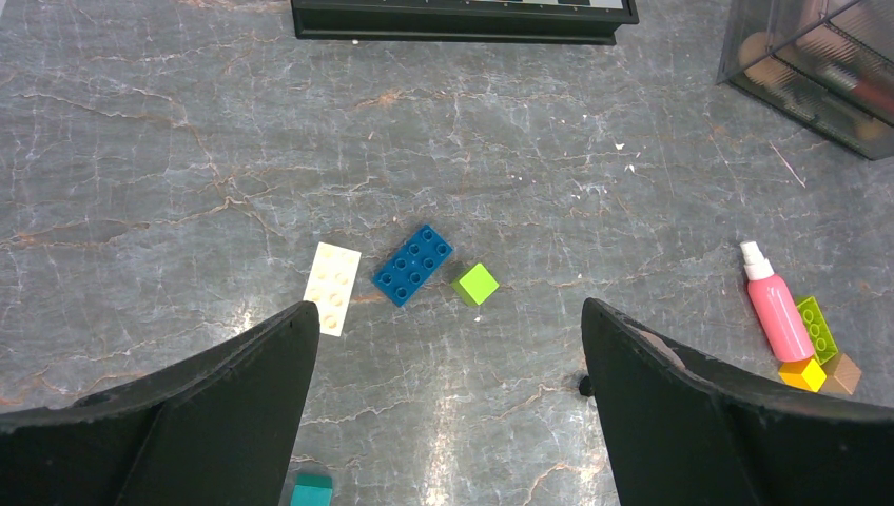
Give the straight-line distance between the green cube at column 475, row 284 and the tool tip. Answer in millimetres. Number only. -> 209
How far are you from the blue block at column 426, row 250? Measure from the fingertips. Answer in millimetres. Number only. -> 217
